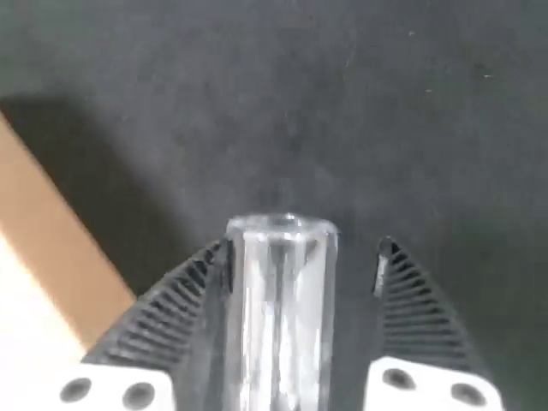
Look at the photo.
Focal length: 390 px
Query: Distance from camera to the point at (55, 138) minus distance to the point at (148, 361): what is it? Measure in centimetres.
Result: 9.2
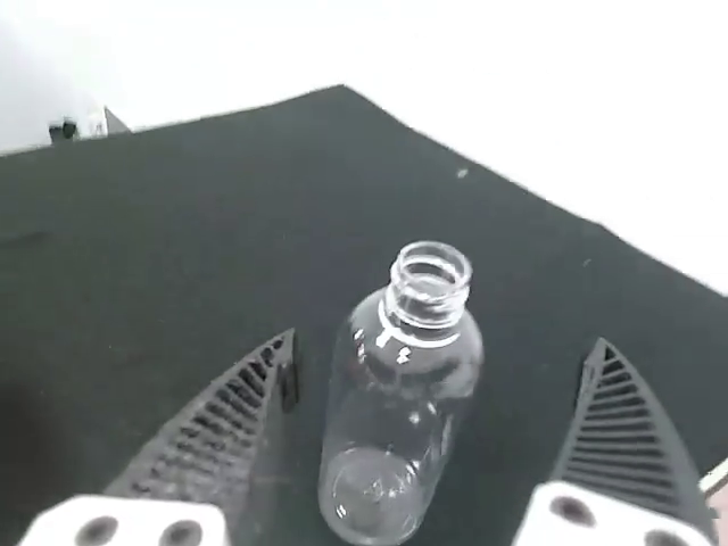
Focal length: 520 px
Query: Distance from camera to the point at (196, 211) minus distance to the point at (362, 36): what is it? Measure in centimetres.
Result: -20.3
